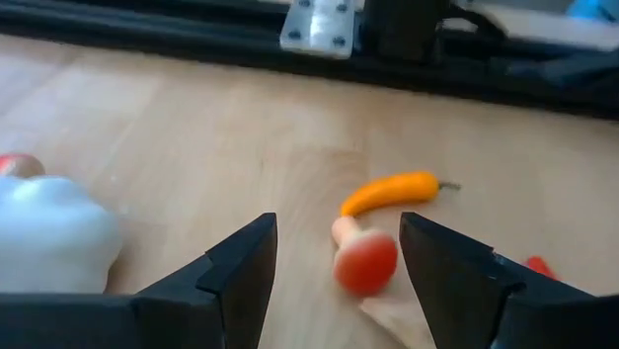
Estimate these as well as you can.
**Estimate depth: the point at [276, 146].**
around 18.9 centimetres

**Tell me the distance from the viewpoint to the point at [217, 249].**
around 7.7 centimetres

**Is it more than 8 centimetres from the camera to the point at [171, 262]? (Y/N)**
Y

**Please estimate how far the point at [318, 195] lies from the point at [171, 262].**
around 7.7 centimetres

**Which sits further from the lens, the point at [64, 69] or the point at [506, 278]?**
the point at [64, 69]

